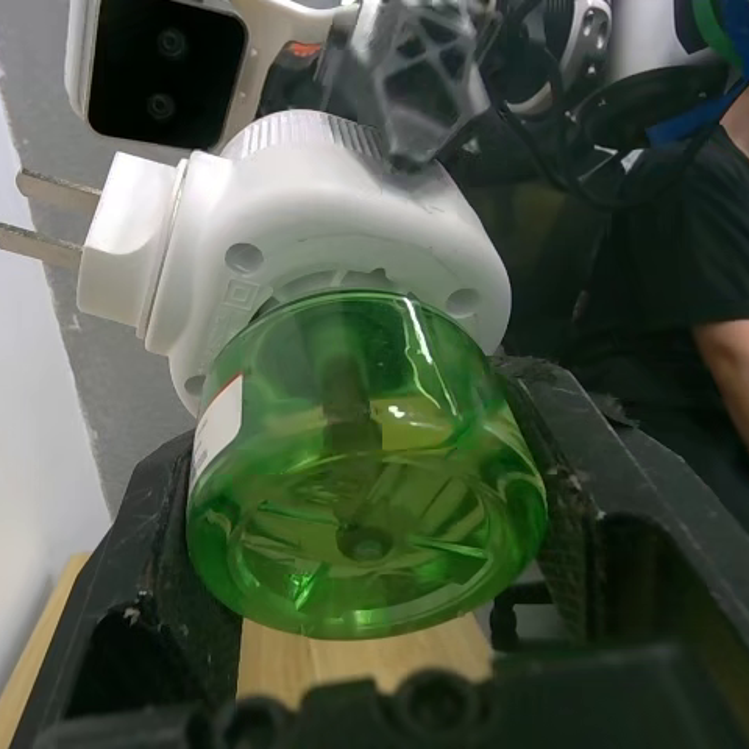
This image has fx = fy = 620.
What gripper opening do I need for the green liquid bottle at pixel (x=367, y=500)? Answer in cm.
The green liquid bottle at pixel (x=367, y=500): about 3.9 cm.
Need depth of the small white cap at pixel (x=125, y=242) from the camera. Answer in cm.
That's 9.7 cm.
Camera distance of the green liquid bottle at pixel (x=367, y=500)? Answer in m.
0.072 m, roughly.
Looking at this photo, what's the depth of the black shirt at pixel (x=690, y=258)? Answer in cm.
Roughly 85.9 cm from the viewpoint.
